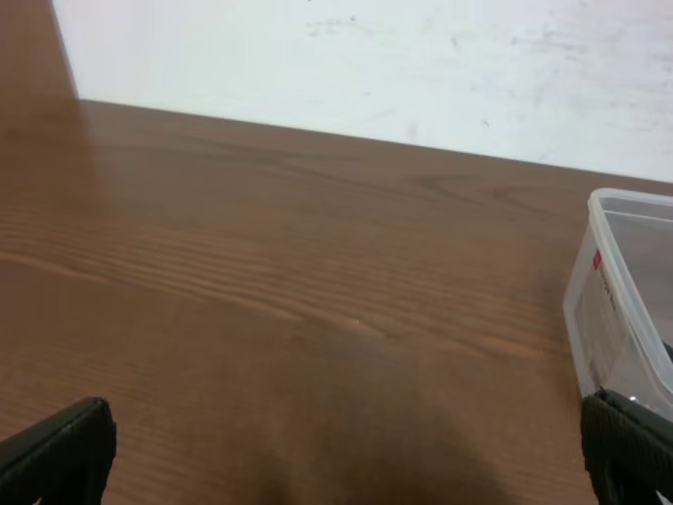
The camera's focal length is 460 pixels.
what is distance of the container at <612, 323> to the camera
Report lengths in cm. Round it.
24 centimetres

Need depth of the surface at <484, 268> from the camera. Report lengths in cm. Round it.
40 centimetres

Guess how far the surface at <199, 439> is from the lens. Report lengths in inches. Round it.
10 inches

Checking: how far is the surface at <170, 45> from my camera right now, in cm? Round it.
61 centimetres

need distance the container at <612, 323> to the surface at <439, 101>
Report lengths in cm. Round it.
39 centimetres

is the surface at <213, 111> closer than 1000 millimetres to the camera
Yes

